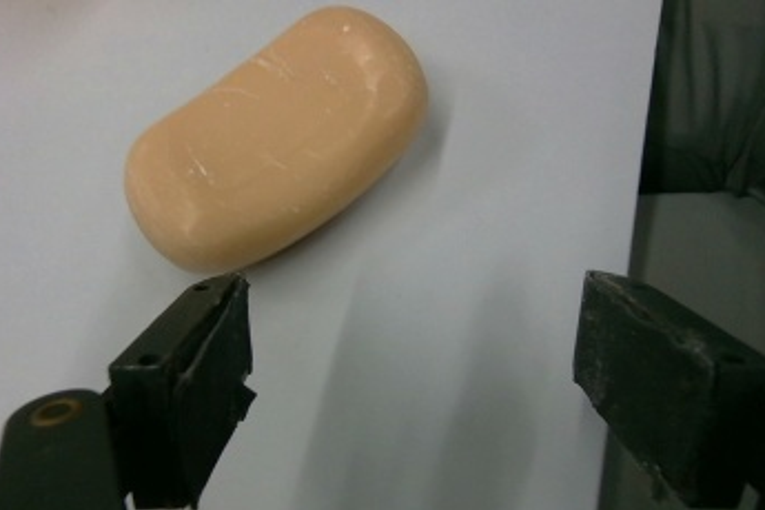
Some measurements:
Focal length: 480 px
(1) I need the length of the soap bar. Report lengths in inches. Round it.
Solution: About 4 inches.
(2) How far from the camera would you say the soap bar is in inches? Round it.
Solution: About 5 inches.
